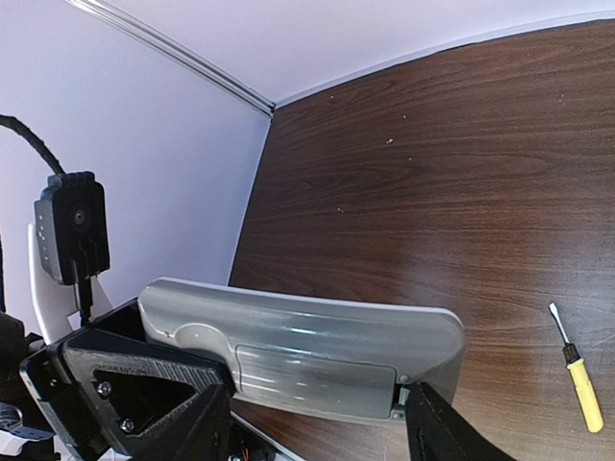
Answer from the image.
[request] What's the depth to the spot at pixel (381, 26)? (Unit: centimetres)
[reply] Somewhere near 50.3 centimetres.
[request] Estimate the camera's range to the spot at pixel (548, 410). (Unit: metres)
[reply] I'd say 0.242 metres.
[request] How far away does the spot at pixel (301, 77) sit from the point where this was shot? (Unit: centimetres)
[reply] Depth: 70.1 centimetres.
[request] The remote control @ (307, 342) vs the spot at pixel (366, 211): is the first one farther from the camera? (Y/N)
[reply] N
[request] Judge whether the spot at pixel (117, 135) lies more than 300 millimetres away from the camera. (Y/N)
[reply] Y
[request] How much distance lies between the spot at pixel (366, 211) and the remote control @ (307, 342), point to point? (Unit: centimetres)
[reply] ~41.2 centimetres
